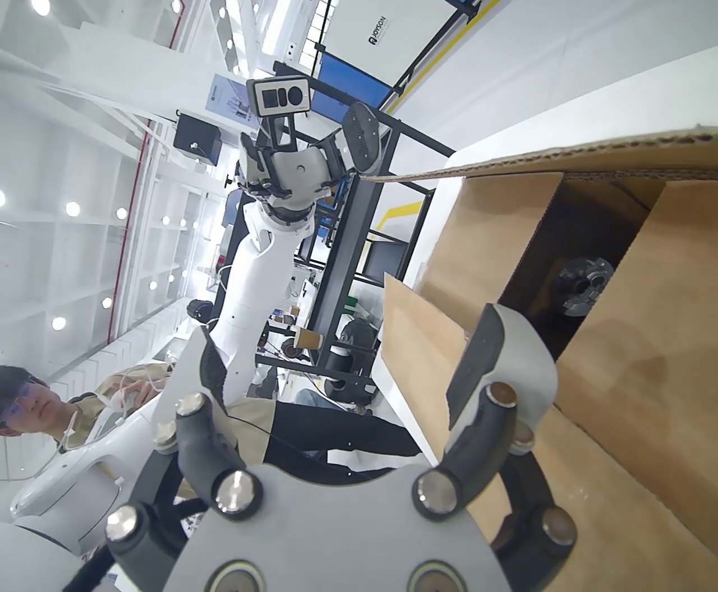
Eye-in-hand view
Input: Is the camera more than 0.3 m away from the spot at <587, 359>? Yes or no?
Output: No
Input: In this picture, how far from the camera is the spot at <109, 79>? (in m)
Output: About 2.439 m
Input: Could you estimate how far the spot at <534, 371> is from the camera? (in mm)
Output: About 76 mm
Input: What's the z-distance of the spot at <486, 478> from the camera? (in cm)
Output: About 6.1 cm
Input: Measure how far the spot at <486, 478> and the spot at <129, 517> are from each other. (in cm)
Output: About 8.4 cm
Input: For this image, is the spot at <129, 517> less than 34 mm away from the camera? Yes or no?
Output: No
